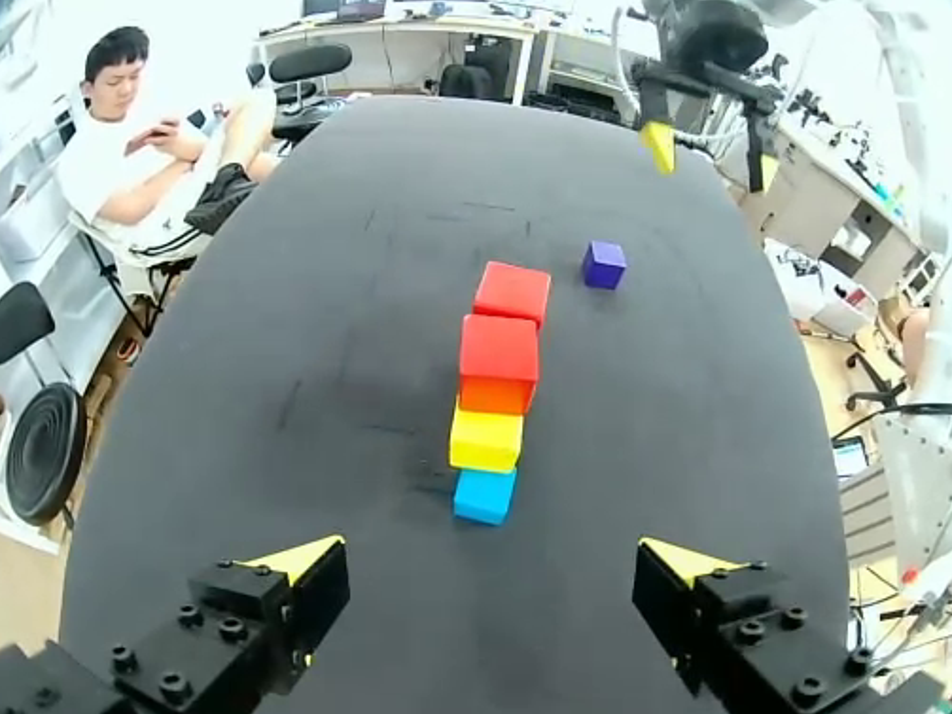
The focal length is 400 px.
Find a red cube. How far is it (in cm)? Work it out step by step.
Location: (511, 290)
Opposite edges: (479, 286), (546, 300)
Size in the image = √((546 − 479)² + (300 − 286)²) = 68 px
True size ≈ 3.0 cm
Depth = focal length × true size ÷ size in the image = 400 × 3.0 ÷ 68 = 17.6 cm
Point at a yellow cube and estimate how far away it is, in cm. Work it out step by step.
Location: (485, 438)
Opposite edges: (450, 434), (521, 446)
Size in the image = √((521 − 450)² + (446 − 434)²) = 72 px
True size ≈ 3.1 cm
Depth = focal length × true size ÷ size in the image = 400 × 3.1 ÷ 72 = 17.2 cm
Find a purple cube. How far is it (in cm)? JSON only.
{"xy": [604, 267], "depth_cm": 33.1}
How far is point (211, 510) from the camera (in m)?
0.22
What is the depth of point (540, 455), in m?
0.27
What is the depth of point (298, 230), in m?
0.36
